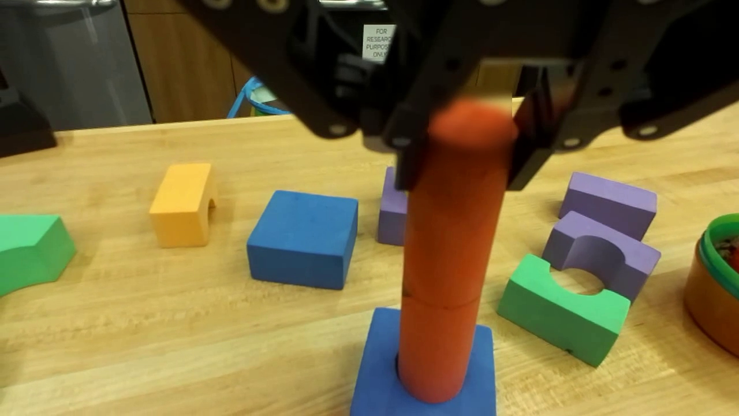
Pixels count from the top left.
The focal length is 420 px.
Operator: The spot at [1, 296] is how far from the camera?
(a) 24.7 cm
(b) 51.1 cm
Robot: a
